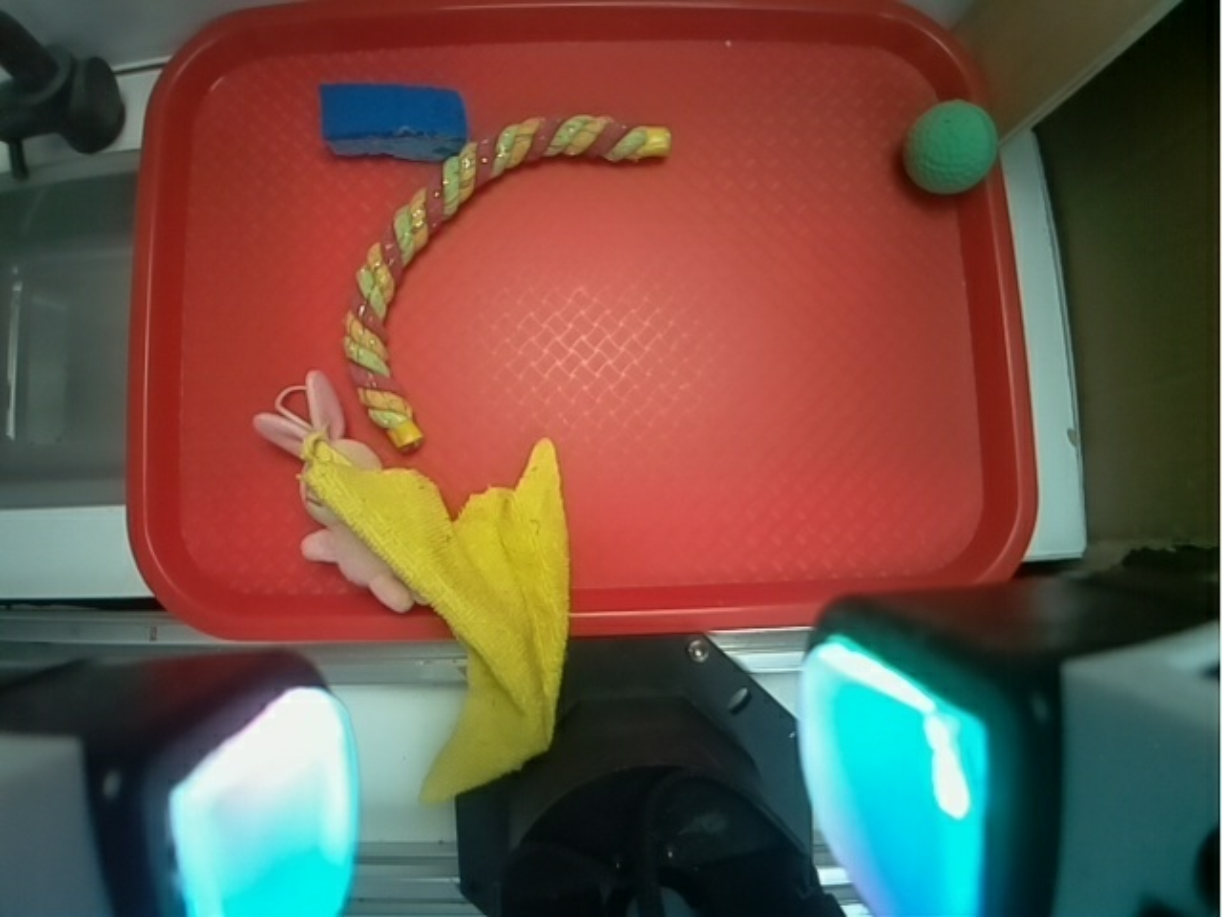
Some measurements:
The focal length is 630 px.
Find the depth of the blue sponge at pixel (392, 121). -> 28.1 cm
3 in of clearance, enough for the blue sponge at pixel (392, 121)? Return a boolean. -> true
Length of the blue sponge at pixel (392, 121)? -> 6.7 cm
